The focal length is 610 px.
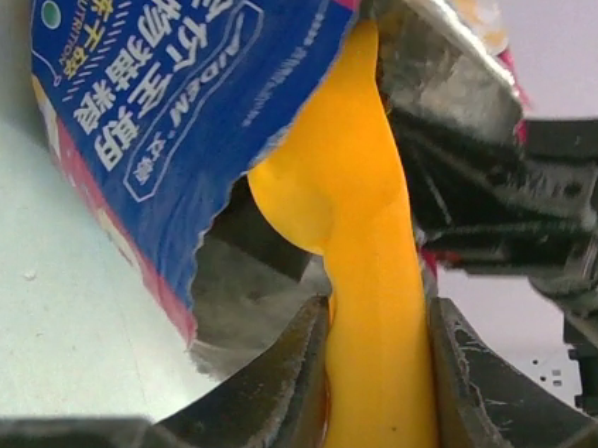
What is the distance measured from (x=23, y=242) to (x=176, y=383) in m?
0.210

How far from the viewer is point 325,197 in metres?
0.143

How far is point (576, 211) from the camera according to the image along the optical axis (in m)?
0.227

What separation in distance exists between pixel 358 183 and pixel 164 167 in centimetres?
8.1

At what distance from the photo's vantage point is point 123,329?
1.301 ft

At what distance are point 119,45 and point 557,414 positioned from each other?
0.645 feet

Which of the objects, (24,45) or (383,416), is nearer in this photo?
(383,416)

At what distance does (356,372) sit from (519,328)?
35.32 inches

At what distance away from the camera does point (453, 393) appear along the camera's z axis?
88mm

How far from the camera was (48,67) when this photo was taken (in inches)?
10.33

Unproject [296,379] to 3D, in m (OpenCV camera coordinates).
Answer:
(0.000, 0.023, 0.092)

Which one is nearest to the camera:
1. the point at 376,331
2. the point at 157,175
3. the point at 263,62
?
the point at 376,331

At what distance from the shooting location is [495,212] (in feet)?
0.855

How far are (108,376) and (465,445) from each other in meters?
0.334

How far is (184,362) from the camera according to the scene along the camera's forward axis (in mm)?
499

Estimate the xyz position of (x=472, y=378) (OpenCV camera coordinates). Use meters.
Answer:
(0.026, 0.023, 0.089)

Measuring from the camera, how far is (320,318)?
0.122 m

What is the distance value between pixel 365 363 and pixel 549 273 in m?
0.169

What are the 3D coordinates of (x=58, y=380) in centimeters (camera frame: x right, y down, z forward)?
(-11.9, 7.9, 32.5)

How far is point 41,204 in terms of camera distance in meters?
0.319

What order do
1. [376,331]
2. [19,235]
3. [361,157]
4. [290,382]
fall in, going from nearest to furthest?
[290,382] → [376,331] → [361,157] → [19,235]

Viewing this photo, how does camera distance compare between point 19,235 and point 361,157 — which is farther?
point 19,235
